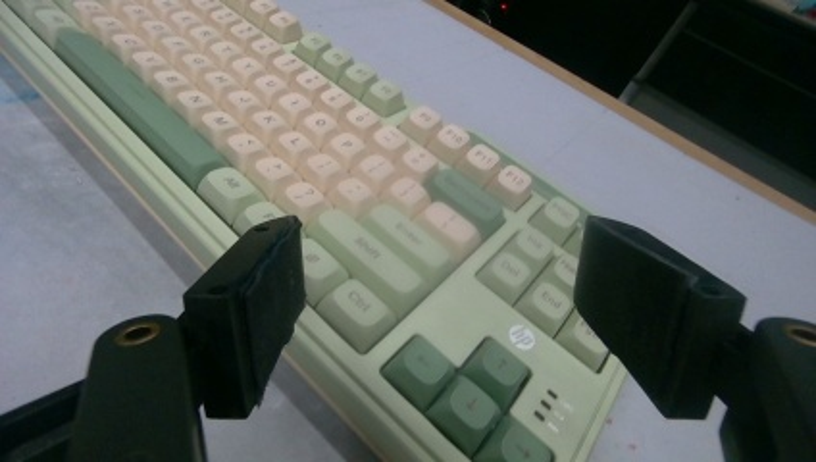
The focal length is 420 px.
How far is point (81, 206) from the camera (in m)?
0.170
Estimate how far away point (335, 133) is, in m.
0.201
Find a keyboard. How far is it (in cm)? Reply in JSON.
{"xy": [251, 128], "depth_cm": 19.2}
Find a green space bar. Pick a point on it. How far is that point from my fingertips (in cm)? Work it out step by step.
Where the fingertips would meet: pixel (440, 255), depth ≈ 11.2 cm
Green space bar: pixel (185, 151), depth ≈ 16.9 cm
Ahead = object depth - fingertip depth = 16.9 - 11.2 = 5.7 cm
Right of the fingertips ≈ -9.8 cm
Down from the fingertips ≈ -3.9 cm
Straight-line distance = √(ahead² + right² + down²) = √(5.7² + (-9.8)² + (-3.9)²) = 12.0 cm
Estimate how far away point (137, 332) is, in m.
0.066
